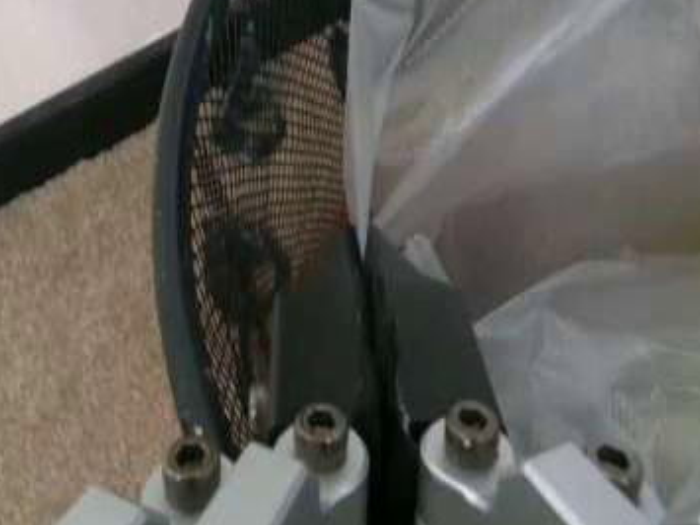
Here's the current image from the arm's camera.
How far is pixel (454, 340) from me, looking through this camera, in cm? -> 10.9cm.
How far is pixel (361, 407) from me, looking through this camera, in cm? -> 9.7cm.
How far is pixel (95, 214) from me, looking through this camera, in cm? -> 45.1cm.
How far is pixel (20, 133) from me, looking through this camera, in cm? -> 42.6cm.
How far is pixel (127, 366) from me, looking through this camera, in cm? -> 40.9cm.
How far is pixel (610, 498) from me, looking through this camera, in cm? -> 7.6cm.
